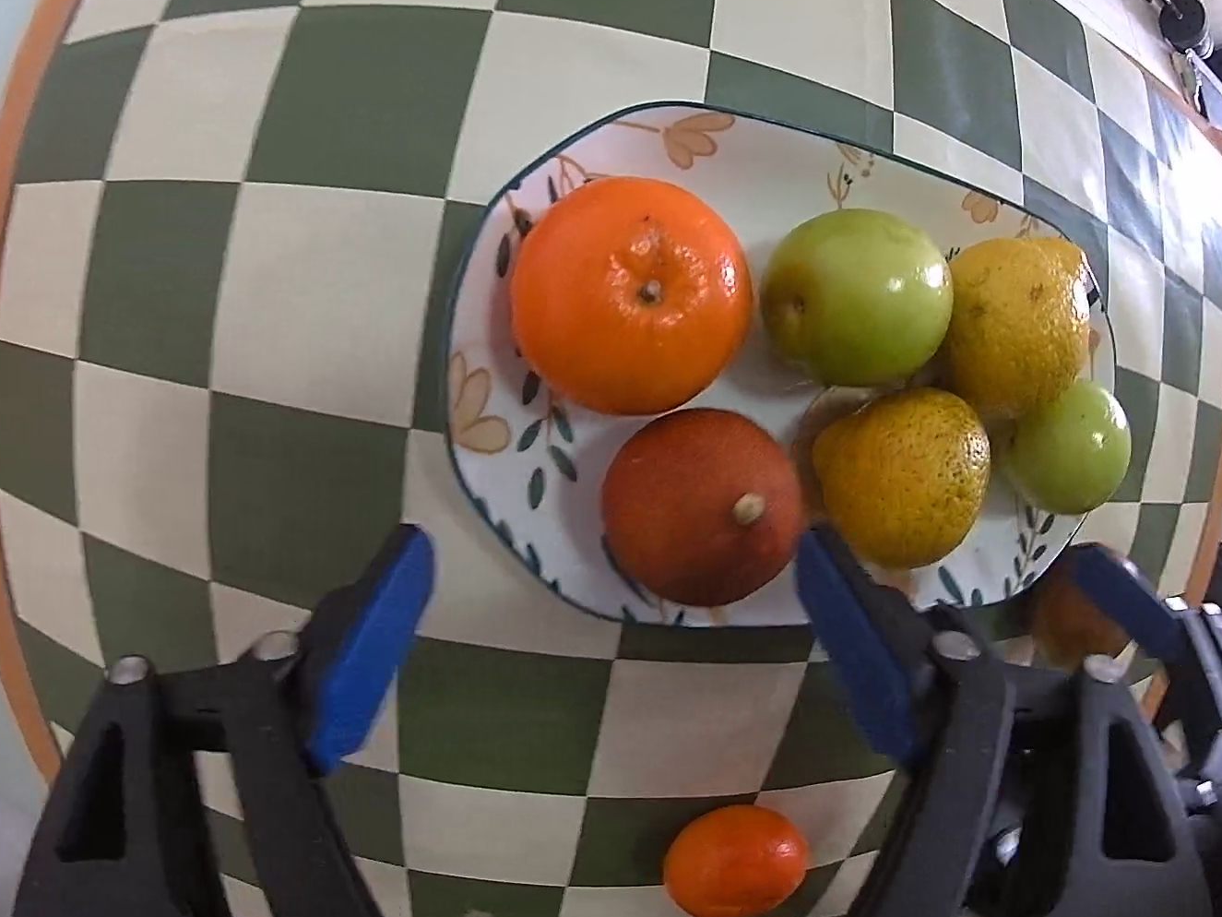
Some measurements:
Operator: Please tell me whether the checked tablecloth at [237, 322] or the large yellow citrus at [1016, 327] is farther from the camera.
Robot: the checked tablecloth
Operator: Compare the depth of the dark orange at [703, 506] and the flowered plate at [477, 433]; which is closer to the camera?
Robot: the dark orange
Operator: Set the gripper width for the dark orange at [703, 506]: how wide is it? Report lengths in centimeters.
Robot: 5.2 cm
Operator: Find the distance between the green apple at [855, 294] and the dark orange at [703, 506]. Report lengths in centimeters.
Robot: 6.6 cm
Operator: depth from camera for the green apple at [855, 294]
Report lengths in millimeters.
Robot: 134 mm
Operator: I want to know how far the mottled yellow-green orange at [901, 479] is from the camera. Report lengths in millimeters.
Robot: 135 mm
